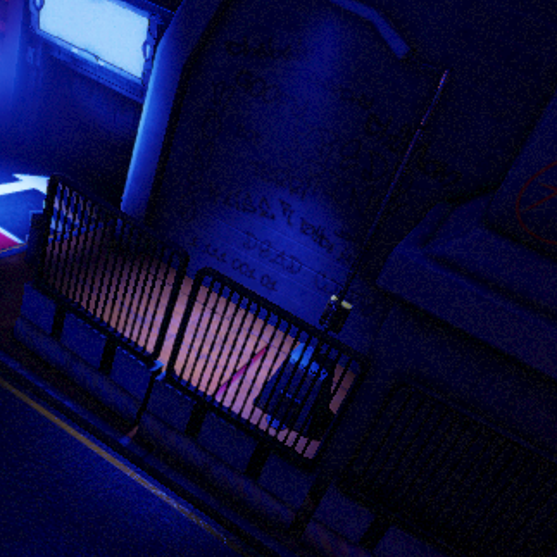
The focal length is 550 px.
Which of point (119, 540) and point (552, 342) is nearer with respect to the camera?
point (552, 342)

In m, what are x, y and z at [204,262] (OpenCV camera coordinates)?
(-1.58, -0.33, 11.83)

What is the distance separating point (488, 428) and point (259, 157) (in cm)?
665

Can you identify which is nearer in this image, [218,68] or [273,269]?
[218,68]

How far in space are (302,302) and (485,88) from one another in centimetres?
505

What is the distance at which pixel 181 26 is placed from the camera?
10.1 m

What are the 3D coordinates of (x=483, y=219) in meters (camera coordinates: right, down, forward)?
(2.48, -0.70, 6.66)

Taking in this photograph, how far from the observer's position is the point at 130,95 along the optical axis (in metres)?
14.2

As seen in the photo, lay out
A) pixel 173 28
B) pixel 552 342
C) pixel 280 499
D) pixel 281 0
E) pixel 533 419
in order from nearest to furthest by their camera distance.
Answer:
pixel 552 342 < pixel 533 419 < pixel 280 499 < pixel 281 0 < pixel 173 28

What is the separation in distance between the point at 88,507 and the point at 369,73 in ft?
25.6

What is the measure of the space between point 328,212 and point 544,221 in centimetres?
470

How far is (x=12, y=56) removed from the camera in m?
14.4

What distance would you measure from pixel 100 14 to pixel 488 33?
344 inches

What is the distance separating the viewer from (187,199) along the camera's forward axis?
37.8 feet

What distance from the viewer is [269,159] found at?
10496mm

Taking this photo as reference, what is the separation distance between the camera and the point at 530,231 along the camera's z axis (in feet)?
20.3

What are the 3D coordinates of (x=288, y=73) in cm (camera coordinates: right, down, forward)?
(19, -364, 986)

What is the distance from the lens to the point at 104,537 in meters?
6.58

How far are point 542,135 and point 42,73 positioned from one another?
1342 centimetres

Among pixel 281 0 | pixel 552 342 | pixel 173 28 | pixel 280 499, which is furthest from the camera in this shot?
pixel 173 28

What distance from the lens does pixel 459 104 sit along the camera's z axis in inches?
348

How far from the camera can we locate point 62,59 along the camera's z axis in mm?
14528

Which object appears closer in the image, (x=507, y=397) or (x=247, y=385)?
(x=507, y=397)
